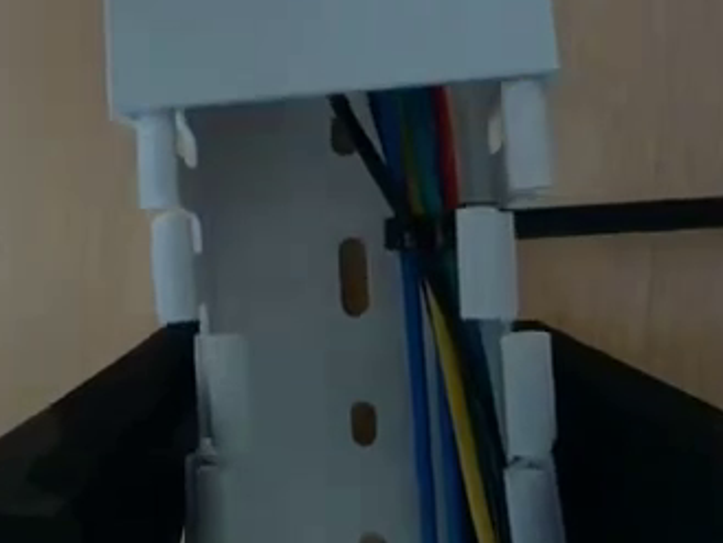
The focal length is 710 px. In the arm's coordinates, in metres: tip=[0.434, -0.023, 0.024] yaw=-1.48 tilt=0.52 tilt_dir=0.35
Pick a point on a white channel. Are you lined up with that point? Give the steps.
White channel: pixel (282, 306)
Where the gripper would land: (365, 348)
Error right in the picture ≈ -0.014 m
Error up in the picture ≈ 0.006 m
Picture right, in the arm's axes = (cos(yaw), sin(yaw)) = (cos(-1.48), sin(-1.48)) = (0.091, -0.996)
Picture up, in the arm's axes = (-sin(yaw), cos(yaw)) = (0.996, 0.091)
Move = error right · picture right + error up · picture up = -0.014 · (0.091, -0.996) + 0.006 · (0.996, 0.091) = (0.005, 0.014) m
New position = tip + move = (0.434, -0.023) + (0.005, 0.014) = (0.439, -0.009) m
Distance to move = √(0.005² + 0.014²) = 0.015 m
Lined up (within 0.02 m)? 0.015 < 0.02, so yes
